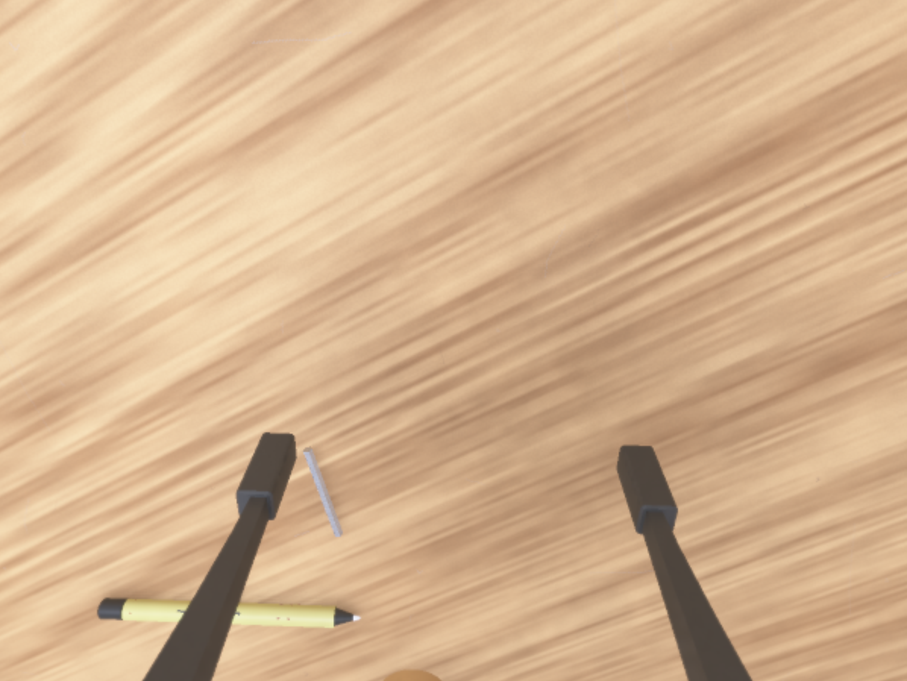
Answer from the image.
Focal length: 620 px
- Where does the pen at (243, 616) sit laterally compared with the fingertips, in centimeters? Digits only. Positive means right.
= -9.0
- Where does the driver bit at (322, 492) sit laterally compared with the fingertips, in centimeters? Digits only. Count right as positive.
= -5.2
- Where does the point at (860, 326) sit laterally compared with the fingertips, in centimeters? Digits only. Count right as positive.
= +13.8
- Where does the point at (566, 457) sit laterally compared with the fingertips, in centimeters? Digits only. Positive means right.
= +4.1
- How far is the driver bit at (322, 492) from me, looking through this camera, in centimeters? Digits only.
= 24.2
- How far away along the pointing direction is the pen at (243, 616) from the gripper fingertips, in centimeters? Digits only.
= 5.6
